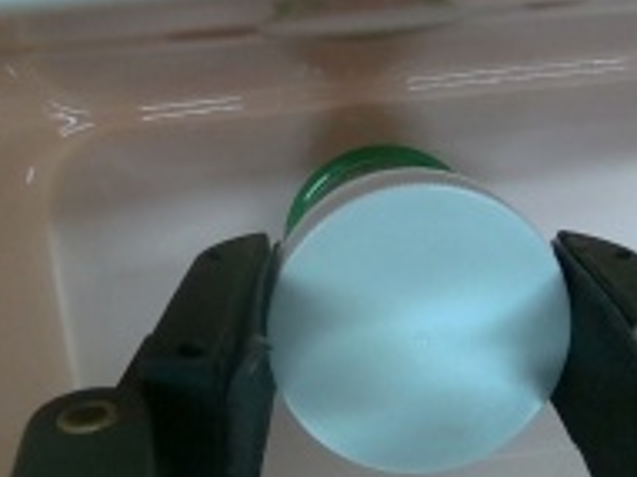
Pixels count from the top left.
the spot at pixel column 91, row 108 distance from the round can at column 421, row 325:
0.10 meters
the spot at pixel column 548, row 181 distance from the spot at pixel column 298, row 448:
0.09 meters
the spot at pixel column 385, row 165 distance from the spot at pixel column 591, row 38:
0.06 meters
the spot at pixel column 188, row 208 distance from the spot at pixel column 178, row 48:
0.03 meters
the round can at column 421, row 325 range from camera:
0.09 meters
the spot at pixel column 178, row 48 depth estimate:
0.15 meters
